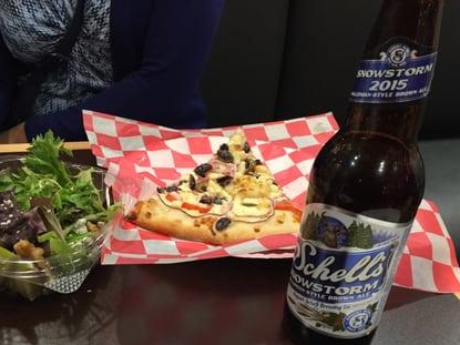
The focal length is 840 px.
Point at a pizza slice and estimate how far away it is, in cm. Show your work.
Pixel: (222, 200)
Endpoints: (126, 215), (282, 193)
Size in pixels = sqrt((282 - 126)^2 + (215 - 193)^2) = 158 px
Actual size: about 15.2 cm
Distance from the camera = focal length * actual size / size in pixels = 840 * 15.2 / 158 = 80.8 cm
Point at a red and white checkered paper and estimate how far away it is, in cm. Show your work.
Pixel: (289, 171)
Endpoints: (93, 151), (452, 244)
Size in pixels = sqrt((452 - 93)^2 + (244 - 151)^2) = 371 px
Actual size: about 39.7 cm
Distance from the camera = focal length * actual size / size in pixels = 840 * 39.7 / 371 = 89.9 cm
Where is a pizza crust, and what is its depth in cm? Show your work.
Pixel: (206, 224)
Endpoints: (126, 217), (297, 231)
Size in pixels = sqrt((297 - 126)^2 + (231 - 217)^2) = 172 px
Actual size: about 16.0 cm
Distance from the camera = focal length * actual size / size in pixels = 840 * 16.0 / 172 = 78.1 cm
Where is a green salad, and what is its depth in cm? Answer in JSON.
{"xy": [30, 211], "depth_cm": 68.1}
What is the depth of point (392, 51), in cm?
55.6
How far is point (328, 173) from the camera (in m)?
0.604
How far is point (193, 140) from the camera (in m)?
0.935
